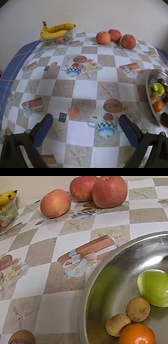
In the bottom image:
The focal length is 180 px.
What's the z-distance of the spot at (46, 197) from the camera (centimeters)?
~39.3 cm
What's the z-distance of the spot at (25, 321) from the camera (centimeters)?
~23.5 cm
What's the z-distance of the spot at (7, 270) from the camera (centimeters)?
~33.8 cm
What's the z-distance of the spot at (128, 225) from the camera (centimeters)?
~29.5 cm
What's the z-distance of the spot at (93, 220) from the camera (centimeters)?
~34.2 cm
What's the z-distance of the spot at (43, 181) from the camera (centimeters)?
~51.6 cm
